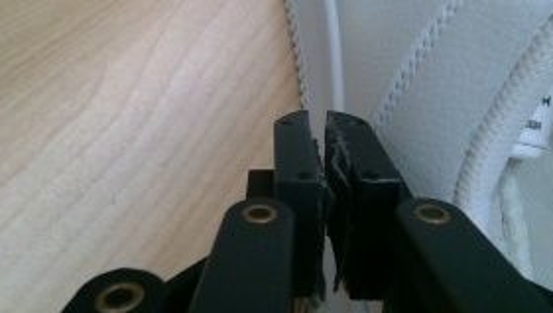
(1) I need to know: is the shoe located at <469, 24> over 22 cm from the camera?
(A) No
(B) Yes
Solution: A
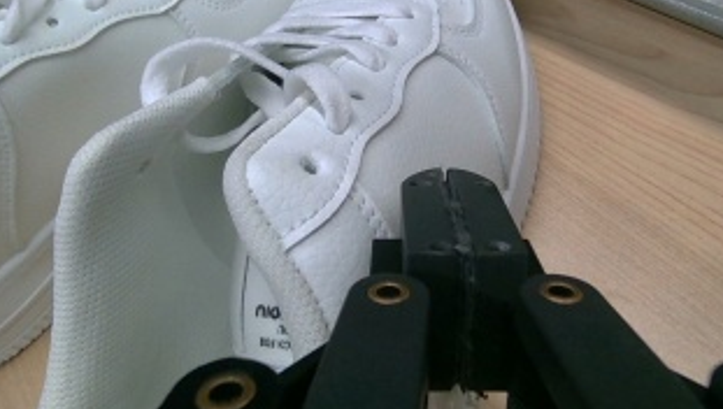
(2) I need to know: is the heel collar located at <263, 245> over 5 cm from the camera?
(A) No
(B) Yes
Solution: B
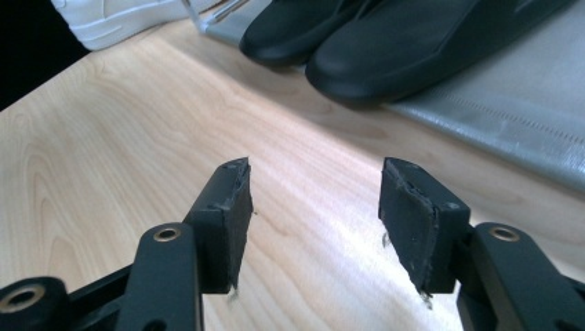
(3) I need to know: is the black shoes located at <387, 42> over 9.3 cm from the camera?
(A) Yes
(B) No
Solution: A
